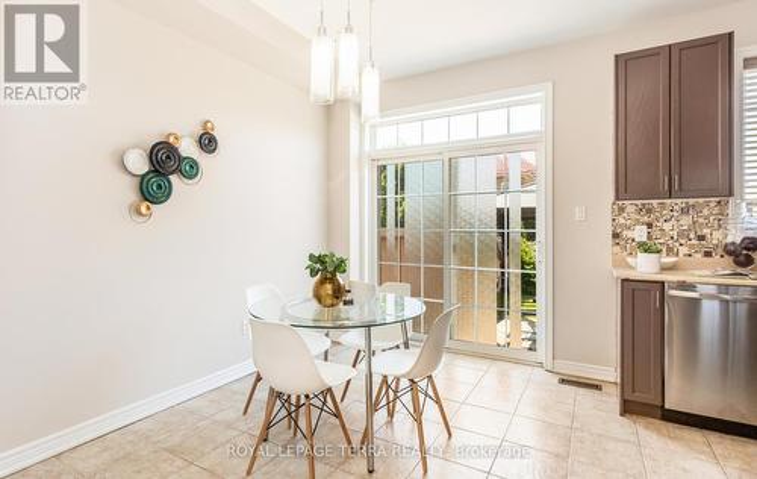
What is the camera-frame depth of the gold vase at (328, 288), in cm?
230.3
